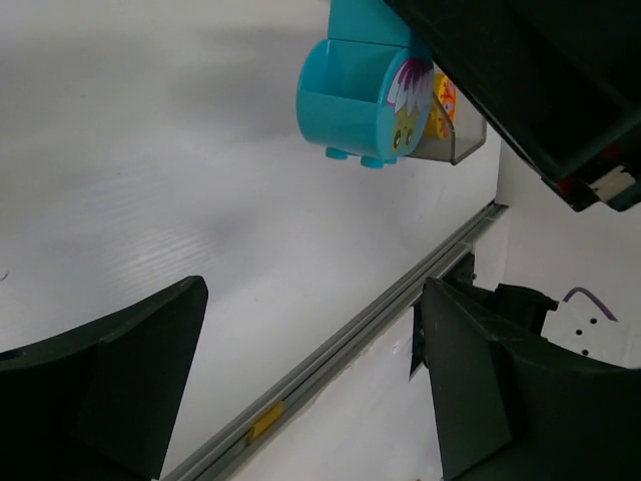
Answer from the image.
the cyan lego at pixel (364, 99) lateral position vs fingertips (millimetres) = right 20
distance from camera to the cyan lego at pixel (364, 99) (millimetres) = 130
